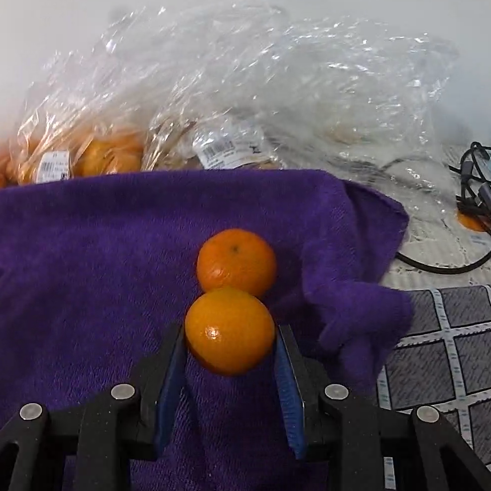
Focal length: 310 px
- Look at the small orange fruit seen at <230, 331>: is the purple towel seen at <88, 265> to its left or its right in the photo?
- left
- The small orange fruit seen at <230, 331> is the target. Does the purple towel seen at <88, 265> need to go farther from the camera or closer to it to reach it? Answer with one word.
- closer
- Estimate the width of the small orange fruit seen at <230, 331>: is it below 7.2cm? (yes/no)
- yes
